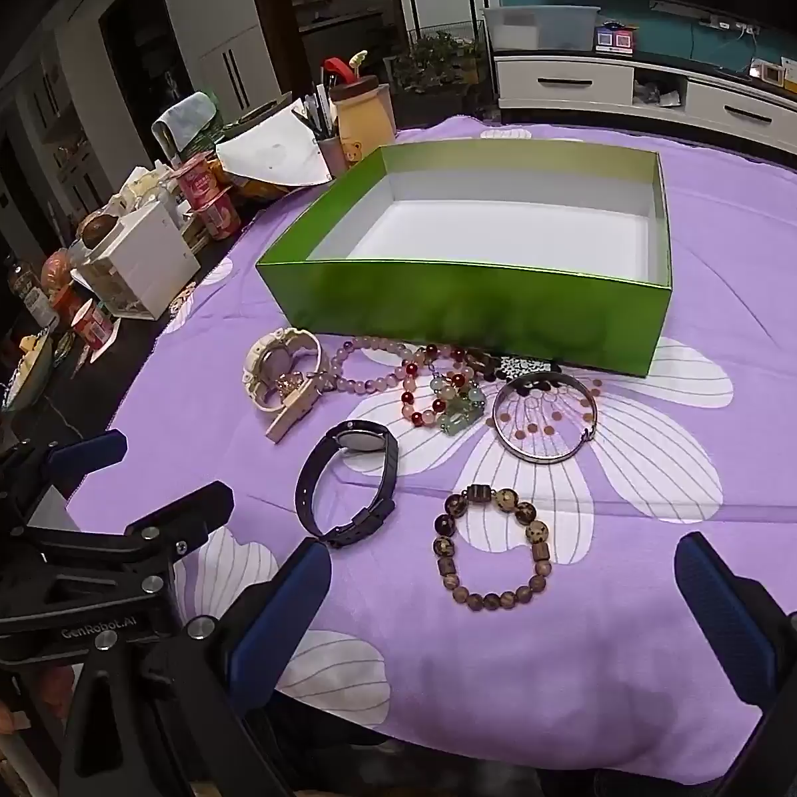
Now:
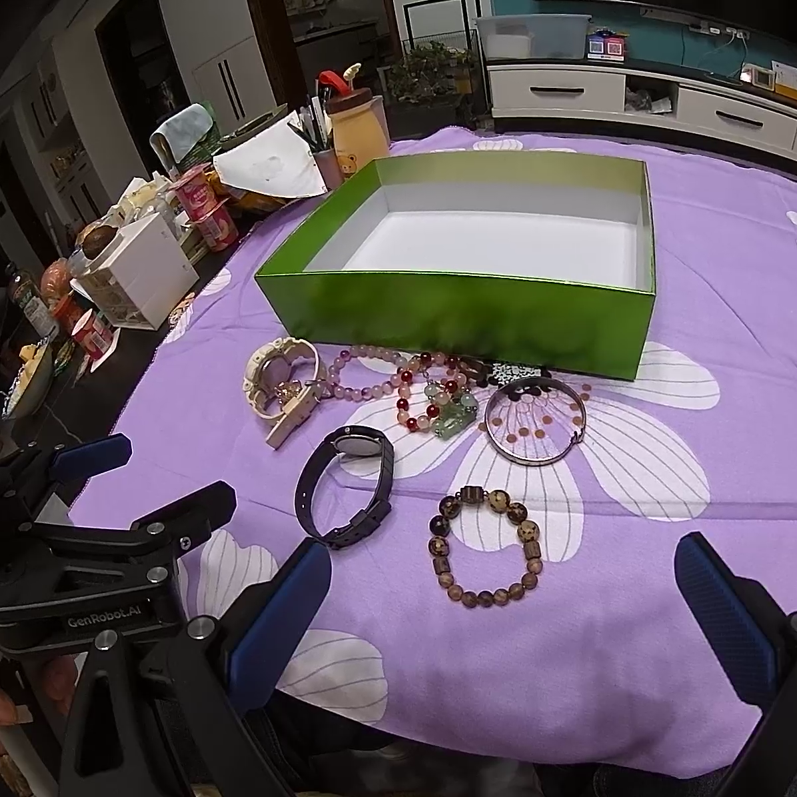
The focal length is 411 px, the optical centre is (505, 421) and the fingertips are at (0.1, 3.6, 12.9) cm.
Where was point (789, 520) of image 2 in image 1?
out of view
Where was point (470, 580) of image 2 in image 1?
[475, 581]
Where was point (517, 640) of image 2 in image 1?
[521, 643]
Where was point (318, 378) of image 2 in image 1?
[320, 370]
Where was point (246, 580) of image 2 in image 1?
[245, 579]
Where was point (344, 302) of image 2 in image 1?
[347, 292]
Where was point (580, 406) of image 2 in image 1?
[591, 402]
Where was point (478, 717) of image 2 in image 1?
[478, 721]
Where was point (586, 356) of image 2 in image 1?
[596, 350]
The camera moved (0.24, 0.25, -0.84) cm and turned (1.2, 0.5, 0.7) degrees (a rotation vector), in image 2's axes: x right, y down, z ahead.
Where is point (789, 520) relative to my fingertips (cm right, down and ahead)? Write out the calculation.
Same point in image 1: out of view, so can't triangulate
Depth ≈ 19.9 cm
Right of the camera ≈ 17.2 cm
Down from the camera ≈ 6.0 cm
From the fingertips = (right, down, depth) − fingertips = (17.2, 6.0, 19.9) − (0.1, 3.6, 12.9) = (17.1, 2.4, 7.0) cm
Between the fingers? no
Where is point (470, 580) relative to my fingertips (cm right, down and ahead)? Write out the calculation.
Same point in image 1: (475, 581)
Lens distortion: too large to triangulate
Depth ≈ 20.4 cm
Right of the camera ≈ -1.8 cm
Down from the camera ≈ 8.3 cm
From the fingertips = (right, down, depth) − fingertips = (-1.8, 8.3, 20.4) − (0.1, 3.6, 12.9) = (-1.9, 4.7, 7.5) cm
Between the fingers? no
